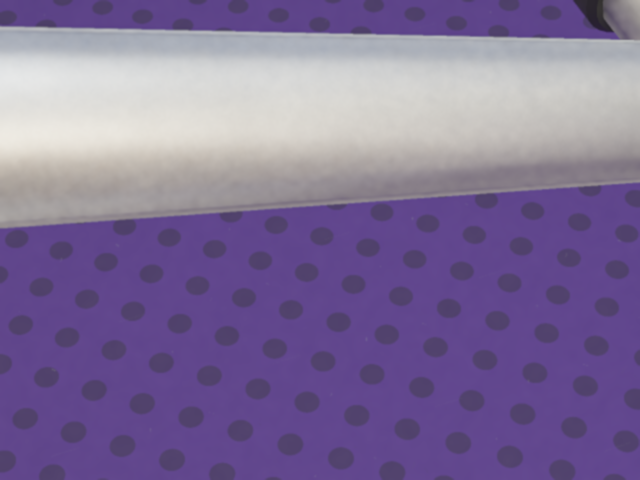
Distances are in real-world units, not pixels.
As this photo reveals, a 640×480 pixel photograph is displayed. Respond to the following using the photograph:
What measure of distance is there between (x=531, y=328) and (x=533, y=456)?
154 millimetres

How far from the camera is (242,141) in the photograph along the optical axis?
427mm

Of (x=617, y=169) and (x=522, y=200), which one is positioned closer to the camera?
(x=617, y=169)

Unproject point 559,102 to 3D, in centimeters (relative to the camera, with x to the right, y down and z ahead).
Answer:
(7.3, -4.2, 51.2)

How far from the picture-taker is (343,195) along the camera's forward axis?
1.538 ft

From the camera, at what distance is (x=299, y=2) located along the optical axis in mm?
2039

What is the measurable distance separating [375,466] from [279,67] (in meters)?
1.217

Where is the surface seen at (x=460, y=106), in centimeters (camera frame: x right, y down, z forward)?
(4.0, -3.8, 48.2)

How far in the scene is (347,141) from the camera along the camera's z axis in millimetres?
453

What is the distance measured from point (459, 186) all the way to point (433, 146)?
0.027m

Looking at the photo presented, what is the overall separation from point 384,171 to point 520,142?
0.180ft

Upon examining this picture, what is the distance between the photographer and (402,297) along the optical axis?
5.760 ft

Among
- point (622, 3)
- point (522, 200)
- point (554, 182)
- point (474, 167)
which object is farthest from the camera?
point (522, 200)

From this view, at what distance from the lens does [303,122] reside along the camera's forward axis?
1.448 ft

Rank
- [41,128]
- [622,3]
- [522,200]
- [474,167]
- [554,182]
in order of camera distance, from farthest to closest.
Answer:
[522,200] → [622,3] → [554,182] → [474,167] → [41,128]

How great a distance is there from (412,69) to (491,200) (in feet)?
4.510

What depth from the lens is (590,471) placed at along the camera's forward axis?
162.2cm

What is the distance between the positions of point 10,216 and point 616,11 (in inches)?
12.79

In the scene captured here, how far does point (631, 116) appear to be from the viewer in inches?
21.10

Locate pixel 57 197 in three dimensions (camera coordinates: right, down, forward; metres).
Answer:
(-0.062, -0.010, 0.398)

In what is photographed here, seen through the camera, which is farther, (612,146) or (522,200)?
(522,200)

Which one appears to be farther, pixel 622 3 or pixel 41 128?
pixel 622 3

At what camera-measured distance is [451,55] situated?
49.0 centimetres
